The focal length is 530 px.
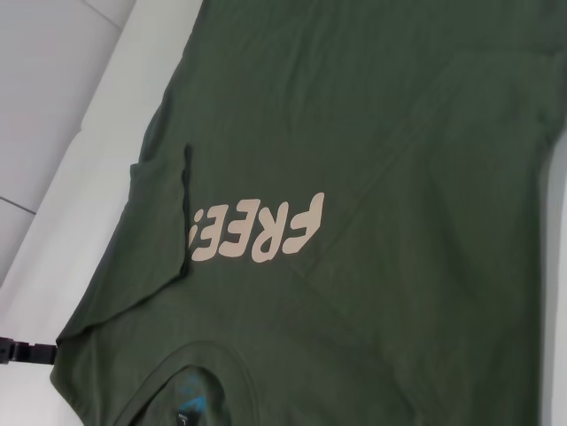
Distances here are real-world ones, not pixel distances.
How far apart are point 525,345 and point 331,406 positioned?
0.372 feet

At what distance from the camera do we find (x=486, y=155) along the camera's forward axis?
30.4cm

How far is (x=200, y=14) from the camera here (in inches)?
29.56

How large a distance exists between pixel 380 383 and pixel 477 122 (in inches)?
6.25

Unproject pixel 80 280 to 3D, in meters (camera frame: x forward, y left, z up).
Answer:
(0.649, 0.250, -0.079)

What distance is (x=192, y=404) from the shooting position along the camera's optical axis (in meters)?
0.390

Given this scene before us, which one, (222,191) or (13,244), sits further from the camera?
(13,244)

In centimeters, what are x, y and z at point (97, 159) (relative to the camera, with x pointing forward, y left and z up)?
(80.7, 28.6, 8.3)

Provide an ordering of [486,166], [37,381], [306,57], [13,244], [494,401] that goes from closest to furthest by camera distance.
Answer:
[494,401], [486,166], [306,57], [37,381], [13,244]

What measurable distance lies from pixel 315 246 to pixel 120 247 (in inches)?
11.78

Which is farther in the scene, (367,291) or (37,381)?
(37,381)

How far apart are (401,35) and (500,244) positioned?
20.7 cm

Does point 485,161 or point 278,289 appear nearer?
point 485,161

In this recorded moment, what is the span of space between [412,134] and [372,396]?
6.66 inches

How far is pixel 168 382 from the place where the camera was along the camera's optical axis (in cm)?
42.2

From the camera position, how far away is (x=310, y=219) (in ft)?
1.287

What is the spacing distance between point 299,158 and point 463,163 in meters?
0.156

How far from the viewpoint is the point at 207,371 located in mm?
394

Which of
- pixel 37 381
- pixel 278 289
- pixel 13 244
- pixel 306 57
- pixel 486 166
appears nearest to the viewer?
pixel 486 166

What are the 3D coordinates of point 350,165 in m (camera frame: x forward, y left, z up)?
(0.388, -0.045, 0.036)

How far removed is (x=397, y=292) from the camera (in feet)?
1.003

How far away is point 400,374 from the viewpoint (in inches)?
11.09

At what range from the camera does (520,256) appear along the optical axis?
0.266 meters
